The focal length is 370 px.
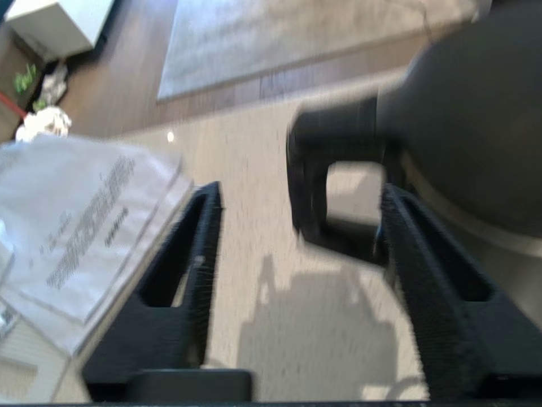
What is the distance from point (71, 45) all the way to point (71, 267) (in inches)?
95.81

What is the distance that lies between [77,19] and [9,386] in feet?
8.007

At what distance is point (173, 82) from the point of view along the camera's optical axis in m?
1.970

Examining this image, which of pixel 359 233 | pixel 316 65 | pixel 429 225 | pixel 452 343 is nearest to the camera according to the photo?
pixel 452 343

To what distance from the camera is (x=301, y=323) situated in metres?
0.300

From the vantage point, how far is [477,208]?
11.8 centimetres

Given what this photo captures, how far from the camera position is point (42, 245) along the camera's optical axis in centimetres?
43.7

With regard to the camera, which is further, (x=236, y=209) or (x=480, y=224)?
(x=236, y=209)

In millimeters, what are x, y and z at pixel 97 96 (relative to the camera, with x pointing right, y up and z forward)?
(-1052, 649, 2159)

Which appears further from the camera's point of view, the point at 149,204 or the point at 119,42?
the point at 119,42

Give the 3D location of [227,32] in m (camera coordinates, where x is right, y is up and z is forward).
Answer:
(-0.250, 0.971, 2.034)

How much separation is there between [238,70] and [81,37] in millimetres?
1170

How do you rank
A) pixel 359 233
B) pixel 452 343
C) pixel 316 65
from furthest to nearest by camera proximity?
pixel 316 65, pixel 359 233, pixel 452 343

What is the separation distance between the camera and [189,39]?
213.3 cm

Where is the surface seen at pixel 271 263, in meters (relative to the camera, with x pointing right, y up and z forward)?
(0.000, -0.056, 0.337)

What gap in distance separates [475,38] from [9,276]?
50.9 centimetres

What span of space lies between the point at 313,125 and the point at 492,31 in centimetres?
8.1

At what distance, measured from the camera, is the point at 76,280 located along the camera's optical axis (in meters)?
0.390

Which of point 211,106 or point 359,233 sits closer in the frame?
point 359,233

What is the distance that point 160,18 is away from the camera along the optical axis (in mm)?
2389

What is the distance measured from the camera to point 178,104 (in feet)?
6.120

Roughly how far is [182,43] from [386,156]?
89.26 inches

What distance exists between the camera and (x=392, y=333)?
274 millimetres
